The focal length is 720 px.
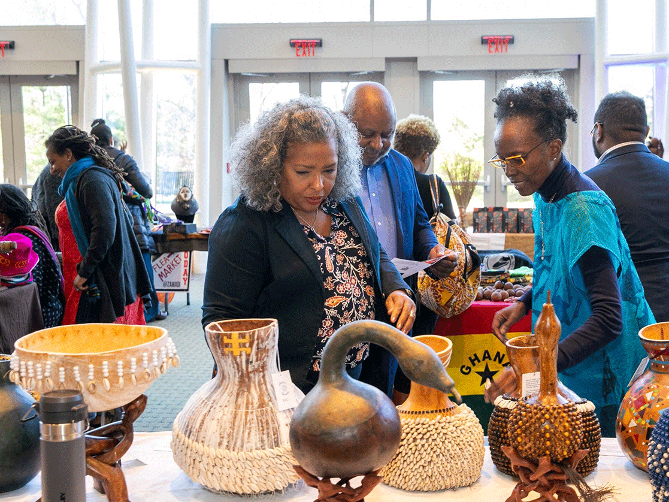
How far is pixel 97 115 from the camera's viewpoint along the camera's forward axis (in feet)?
31.8

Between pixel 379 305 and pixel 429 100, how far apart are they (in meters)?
8.24

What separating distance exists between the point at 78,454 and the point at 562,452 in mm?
790

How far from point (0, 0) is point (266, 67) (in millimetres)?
3913

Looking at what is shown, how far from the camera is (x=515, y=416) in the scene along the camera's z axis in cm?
126

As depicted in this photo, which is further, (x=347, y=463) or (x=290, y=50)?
(x=290, y=50)

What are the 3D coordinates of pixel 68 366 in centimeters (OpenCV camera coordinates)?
(-43, 19, 118)

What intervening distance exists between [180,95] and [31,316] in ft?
20.6

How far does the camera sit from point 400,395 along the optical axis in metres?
2.20

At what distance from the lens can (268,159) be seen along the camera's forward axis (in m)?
1.68

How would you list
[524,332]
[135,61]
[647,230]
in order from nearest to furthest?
[647,230]
[524,332]
[135,61]

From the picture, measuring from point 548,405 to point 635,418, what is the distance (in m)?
0.23

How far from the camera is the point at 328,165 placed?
1.71 meters

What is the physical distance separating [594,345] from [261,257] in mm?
780

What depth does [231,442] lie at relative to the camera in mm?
1256

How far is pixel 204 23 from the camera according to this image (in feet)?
31.4

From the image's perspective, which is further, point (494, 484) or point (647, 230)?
point (647, 230)

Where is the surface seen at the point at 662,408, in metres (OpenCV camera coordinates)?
(0.60, 0.29, 1.31)

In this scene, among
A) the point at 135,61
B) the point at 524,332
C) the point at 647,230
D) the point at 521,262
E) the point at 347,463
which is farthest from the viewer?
the point at 135,61

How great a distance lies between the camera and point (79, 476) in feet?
3.72

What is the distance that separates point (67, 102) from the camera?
33.4 feet

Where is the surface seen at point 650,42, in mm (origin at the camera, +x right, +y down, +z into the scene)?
(4063, -2674, 9138)

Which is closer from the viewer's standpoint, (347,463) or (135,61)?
(347,463)
